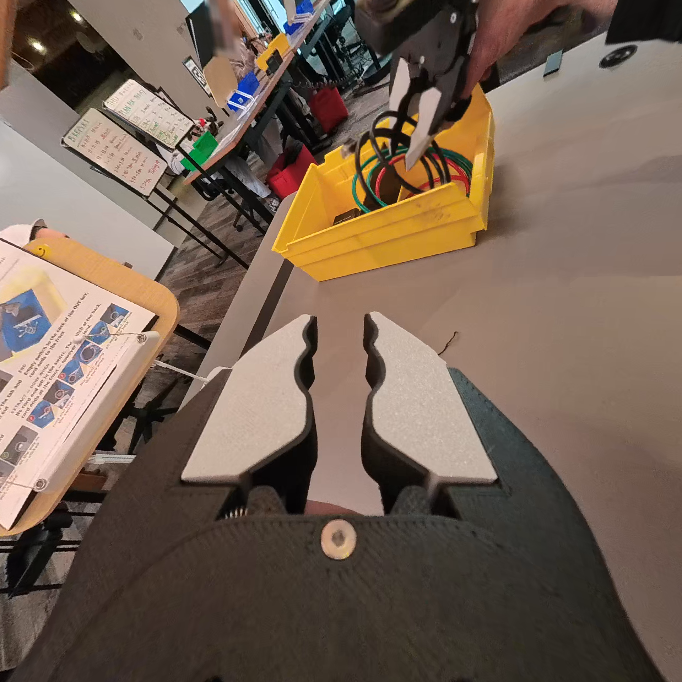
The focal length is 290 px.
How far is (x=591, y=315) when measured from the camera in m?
0.249

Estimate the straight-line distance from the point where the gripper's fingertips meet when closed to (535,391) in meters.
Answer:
0.204

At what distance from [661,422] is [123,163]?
6.004 feet

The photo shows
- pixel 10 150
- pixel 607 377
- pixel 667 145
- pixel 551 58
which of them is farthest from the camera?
pixel 10 150

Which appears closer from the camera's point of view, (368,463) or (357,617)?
(357,617)

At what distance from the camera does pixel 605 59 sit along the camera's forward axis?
37.4 centimetres

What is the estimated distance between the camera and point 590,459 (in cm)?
20.8

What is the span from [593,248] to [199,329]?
276.6cm

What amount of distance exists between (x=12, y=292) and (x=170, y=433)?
500mm

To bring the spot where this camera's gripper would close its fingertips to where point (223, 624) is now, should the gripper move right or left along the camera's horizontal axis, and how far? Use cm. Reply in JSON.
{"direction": "left", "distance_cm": 1.7}

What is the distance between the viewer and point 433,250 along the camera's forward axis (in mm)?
375

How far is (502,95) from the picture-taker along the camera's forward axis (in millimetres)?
466

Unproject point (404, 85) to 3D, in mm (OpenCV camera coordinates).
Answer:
(71, -288, 322)

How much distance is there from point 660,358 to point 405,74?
1.191 feet

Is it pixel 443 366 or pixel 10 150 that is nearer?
pixel 443 366

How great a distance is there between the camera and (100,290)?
1.286 ft

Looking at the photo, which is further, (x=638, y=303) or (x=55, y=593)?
(x=55, y=593)

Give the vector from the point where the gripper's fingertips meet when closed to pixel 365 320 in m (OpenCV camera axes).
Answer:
(0.010, 0.002, -0.023)

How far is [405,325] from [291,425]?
30.4 centimetres

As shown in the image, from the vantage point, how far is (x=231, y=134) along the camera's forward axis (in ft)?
6.713

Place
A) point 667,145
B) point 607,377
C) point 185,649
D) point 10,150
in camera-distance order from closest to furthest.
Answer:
point 185,649 → point 607,377 → point 667,145 → point 10,150

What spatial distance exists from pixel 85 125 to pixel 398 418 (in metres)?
1.830

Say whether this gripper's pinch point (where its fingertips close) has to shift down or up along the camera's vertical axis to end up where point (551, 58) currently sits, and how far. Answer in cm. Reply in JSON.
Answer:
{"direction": "up", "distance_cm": 41.8}

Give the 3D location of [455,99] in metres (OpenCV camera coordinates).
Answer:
(0.117, -0.245, 0.291)

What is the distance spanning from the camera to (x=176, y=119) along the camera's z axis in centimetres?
149.3

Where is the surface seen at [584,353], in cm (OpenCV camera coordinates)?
(20.4, 1.0, 24.0)

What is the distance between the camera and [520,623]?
40 millimetres
